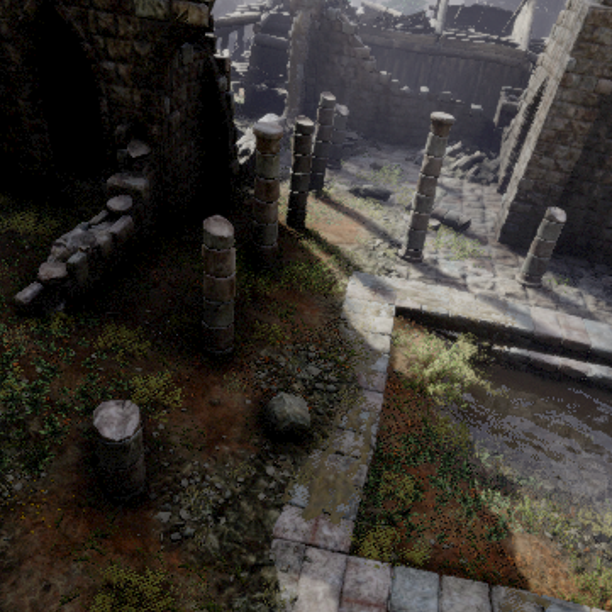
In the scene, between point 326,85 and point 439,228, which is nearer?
point 439,228

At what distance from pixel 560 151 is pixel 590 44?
266 cm

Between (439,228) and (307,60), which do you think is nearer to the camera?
(439,228)

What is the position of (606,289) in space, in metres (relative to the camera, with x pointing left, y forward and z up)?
(-8.93, 16.12, 0.43)

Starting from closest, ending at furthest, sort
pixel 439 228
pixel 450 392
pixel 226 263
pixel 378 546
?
1. pixel 378 546
2. pixel 226 263
3. pixel 450 392
4. pixel 439 228

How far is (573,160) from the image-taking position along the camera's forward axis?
16140mm

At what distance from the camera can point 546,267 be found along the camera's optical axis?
50.3 ft

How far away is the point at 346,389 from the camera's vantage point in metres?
10.6

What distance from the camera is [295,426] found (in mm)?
8837

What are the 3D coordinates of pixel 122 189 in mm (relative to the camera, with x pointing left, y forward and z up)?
(3769, 11675, 2336)

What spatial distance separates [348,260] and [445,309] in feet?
10.3

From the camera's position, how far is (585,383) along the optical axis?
12.3 metres

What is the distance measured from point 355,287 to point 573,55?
836 centimetres

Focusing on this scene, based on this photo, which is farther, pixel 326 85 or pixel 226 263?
pixel 326 85

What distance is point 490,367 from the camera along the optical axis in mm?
12536

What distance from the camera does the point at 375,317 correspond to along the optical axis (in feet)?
41.9

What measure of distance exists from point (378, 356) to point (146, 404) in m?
5.09

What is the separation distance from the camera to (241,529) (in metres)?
7.52

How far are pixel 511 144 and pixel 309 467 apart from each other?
17.7 metres

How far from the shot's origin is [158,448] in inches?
325

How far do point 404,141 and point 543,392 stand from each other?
58.0 feet

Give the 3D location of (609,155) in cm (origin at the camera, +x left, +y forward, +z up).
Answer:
(-879, 1615, 426)

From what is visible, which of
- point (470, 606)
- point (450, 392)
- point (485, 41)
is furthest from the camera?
point (485, 41)
